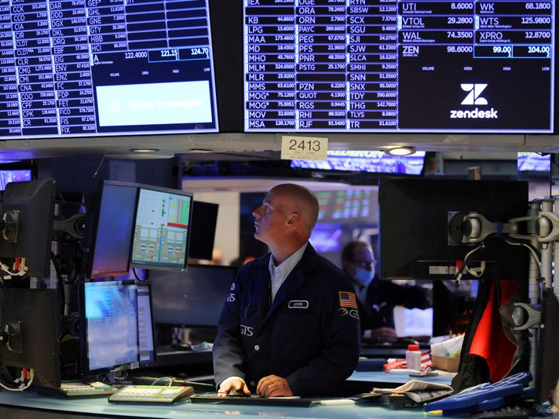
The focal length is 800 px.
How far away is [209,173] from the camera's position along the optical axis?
23.1 feet

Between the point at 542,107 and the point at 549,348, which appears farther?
the point at 542,107

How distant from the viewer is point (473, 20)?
3207 mm

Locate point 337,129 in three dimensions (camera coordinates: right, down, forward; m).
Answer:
(0.24, -0.33, 3.29)

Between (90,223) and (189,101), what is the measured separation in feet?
2.40

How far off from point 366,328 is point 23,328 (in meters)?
4.06

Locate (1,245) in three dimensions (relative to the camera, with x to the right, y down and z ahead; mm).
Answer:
(-1182, 156, 3405)

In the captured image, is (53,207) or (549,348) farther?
(53,207)

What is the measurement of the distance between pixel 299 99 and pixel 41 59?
126cm

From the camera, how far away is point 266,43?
3309 millimetres

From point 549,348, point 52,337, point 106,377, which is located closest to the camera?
point 549,348

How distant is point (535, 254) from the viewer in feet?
10.1

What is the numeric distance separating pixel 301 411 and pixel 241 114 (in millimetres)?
1231

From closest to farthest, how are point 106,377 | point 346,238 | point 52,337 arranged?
point 52,337
point 106,377
point 346,238

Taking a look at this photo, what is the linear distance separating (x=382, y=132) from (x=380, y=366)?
6.39 feet

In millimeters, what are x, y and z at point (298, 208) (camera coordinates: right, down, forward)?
(89, -5, 3687)

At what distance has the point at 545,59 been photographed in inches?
126

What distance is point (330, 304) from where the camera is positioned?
348 centimetres

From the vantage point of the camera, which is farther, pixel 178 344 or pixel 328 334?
pixel 178 344

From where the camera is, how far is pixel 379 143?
10.9ft

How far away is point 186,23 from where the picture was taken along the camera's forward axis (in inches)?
133

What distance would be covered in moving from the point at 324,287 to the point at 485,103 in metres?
1.04

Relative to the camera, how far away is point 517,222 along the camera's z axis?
10.3 feet
